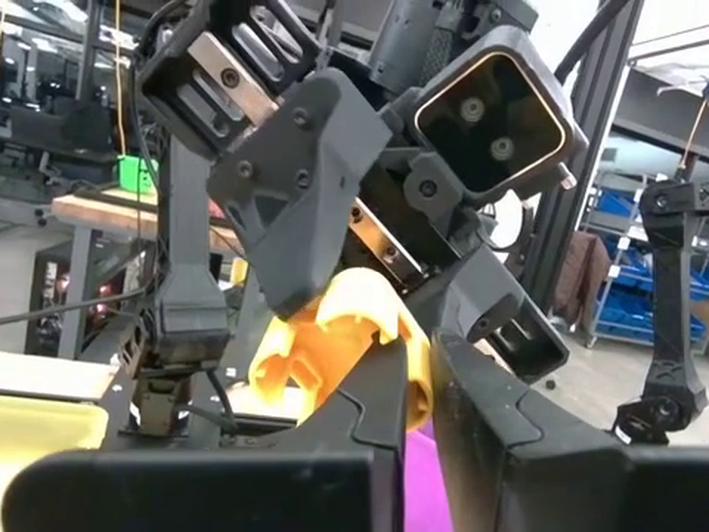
What's the camera depth reading for the spot at pixel (x=313, y=39), in centimetres? Round it. Write numbers in words.
Answer: Sixteen centimetres.
Out of the spot at pixel (x=183, y=433) and the spot at pixel (x=532, y=183), which one is the farther away?
Answer: The spot at pixel (x=183, y=433).
Please report the distance between the lens and the spot at pixel (x=268, y=436). Report lengths in centimetres. Round it. Write numbers in words.
Answer: Fifty centimetres.
